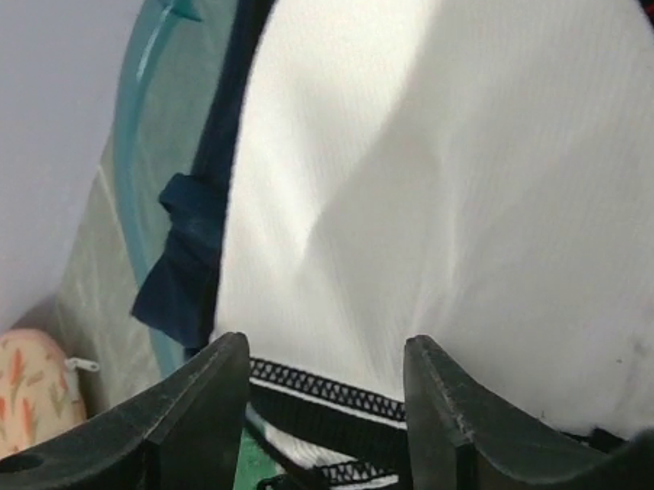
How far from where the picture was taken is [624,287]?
0.365 ft

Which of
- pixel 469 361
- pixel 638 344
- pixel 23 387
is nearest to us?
pixel 638 344

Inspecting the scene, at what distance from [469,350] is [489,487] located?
0.069 metres

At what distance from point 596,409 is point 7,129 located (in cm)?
41.3

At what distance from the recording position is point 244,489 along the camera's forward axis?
0.971 feet

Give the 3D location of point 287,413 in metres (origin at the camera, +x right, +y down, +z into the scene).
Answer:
(-0.010, 0.044, 0.161)

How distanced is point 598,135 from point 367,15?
6.1 centimetres

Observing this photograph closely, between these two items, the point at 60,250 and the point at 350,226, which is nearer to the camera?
the point at 350,226

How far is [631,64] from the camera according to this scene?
11.0cm

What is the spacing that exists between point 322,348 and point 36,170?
371 mm

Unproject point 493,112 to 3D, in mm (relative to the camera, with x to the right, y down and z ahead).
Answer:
(34, -27, 126)

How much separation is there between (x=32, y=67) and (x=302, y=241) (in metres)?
0.315

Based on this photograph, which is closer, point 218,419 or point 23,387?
point 218,419

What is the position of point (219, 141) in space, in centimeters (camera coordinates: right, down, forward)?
(-3.6, -3.4, 21.3)

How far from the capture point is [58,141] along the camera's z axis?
44.5cm

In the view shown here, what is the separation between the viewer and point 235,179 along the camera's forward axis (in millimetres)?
176

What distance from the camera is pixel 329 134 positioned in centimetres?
15.4

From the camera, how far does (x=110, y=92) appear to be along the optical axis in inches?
17.27

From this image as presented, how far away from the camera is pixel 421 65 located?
0.137 meters

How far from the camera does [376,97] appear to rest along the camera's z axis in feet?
0.476

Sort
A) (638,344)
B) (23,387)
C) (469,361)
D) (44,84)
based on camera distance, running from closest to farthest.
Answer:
(638,344) → (469,361) → (44,84) → (23,387)

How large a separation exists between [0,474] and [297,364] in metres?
0.095

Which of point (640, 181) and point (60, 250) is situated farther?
point (60, 250)
